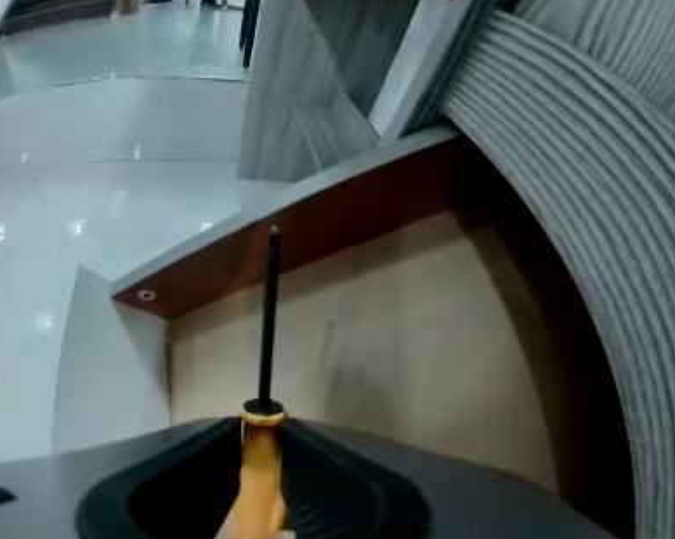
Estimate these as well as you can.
Q1. what is distance of the screwdriver at 266,380 to the camera
Measure in cm.
A1. Approximately 9.8 centimetres.

Q2. Could you work out the distance between the open drawer at 391,335 and the screwdriver at 266,380 in cm?
A2. Approximately 7.1 centimetres.

Q3. Say the depth of the spot at pixel 231,240. Measure in cm.
A3. Approximately 12.6 centimetres.

Q4. What is the distance between the camera and the open drawer at 391,335 in cm?
A4. Approximately 13.8 centimetres.

Q5. Which one is less deep in the scene, the spot at pixel 134,305 or the spot at pixel 380,96?
A5. The spot at pixel 134,305.

